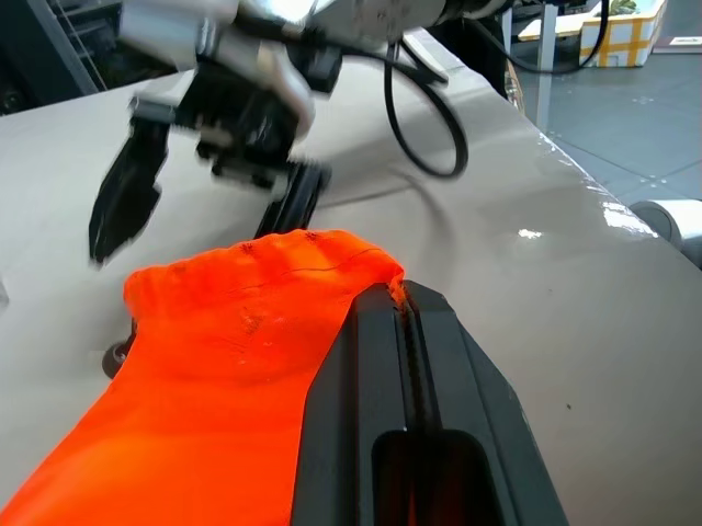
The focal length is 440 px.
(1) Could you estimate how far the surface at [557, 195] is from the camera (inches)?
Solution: 9.2 inches
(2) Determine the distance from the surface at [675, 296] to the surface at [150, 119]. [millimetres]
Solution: 231 millimetres
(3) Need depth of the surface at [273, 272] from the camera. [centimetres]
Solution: 13.2 centimetres
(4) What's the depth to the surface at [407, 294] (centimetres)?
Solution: 9.0 centimetres
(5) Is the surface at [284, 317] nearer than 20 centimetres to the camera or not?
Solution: yes
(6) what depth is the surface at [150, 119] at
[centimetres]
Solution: 19.1 centimetres
